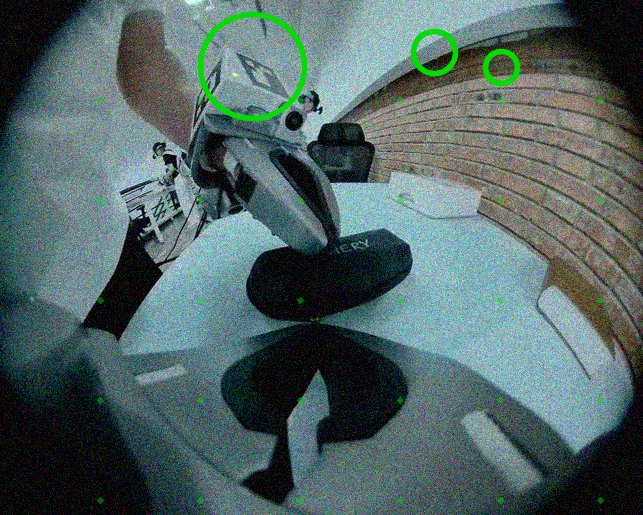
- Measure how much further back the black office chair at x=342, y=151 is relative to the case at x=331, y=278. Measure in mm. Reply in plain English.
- The distance from the camera to the black office chair at x=342, y=151 minus the distance to the case at x=331, y=278 comes out to 944 millimeters.
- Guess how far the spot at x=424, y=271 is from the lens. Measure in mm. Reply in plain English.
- The estimated depth of the spot at x=424, y=271 from the camera is 181 millimeters.
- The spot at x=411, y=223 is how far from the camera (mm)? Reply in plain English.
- The depth of the spot at x=411, y=223 is 306 millimeters.
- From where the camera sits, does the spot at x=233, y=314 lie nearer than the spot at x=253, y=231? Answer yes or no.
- Yes
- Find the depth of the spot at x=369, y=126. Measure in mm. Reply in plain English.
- From the lens, the spot at x=369, y=126 is about 1157 millimeters away.
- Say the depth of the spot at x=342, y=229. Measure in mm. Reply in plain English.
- From the lens, the spot at x=342, y=229 is about 284 millimeters away.
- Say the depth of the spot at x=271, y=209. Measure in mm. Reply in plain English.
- The distance from the camera to the spot at x=271, y=209 is 91 millimeters.
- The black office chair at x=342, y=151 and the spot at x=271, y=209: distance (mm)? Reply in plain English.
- The spot at x=271, y=209 lies at a distance from the black office chair at x=342, y=151 of about 1236 millimeters.
